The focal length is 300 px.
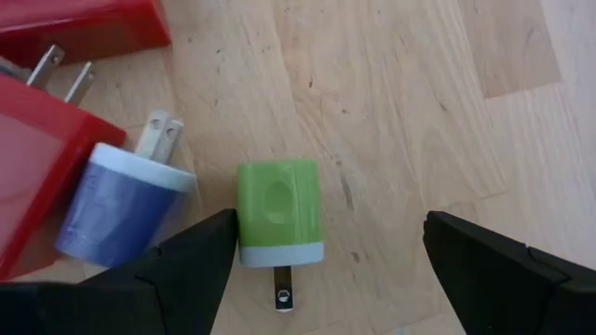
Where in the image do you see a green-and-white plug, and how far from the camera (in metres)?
(279, 215), 0.099 metres

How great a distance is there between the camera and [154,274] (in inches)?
2.37

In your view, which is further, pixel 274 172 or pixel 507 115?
pixel 507 115

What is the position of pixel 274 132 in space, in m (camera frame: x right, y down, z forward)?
(-0.010, -0.015, 0.126)

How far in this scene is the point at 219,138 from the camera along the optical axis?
0.123 m

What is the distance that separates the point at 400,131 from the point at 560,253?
98 millimetres

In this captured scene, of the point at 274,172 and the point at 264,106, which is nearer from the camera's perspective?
the point at 274,172

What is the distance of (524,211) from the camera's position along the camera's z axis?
0.141 meters

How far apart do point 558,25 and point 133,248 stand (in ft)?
0.717

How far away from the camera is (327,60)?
132mm

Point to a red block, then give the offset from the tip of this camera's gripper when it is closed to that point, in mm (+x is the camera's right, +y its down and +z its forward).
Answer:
[37,176], offset (-89, -16, -20)

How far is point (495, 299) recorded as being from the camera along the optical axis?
0.232 feet

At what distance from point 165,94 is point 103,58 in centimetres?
2.8

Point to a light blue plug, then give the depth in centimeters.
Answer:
(119, 204), 9.0 centimeters

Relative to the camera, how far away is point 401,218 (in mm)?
131

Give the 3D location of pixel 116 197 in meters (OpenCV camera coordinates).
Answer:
(-0.055, 0.009, 0.090)

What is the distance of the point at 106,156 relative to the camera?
9.0 cm

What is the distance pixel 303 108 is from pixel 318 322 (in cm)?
8.9

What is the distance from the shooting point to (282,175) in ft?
0.331

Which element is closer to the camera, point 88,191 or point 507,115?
point 88,191
